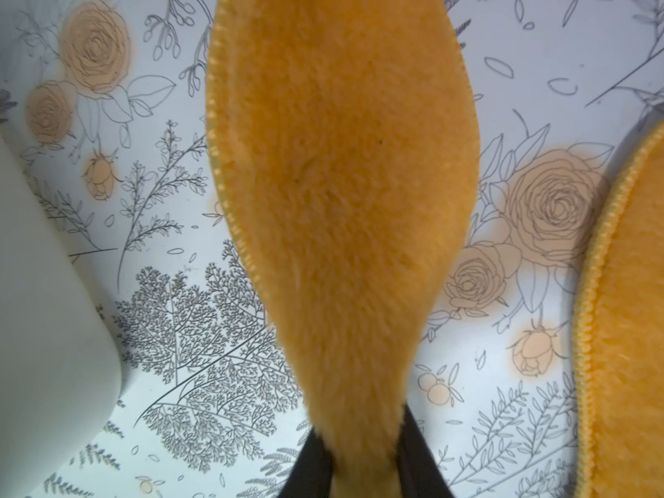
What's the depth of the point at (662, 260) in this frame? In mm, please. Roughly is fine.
88

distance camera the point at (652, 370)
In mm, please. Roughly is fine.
92

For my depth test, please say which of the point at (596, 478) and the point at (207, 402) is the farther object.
point at (207, 402)

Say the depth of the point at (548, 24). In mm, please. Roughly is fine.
97

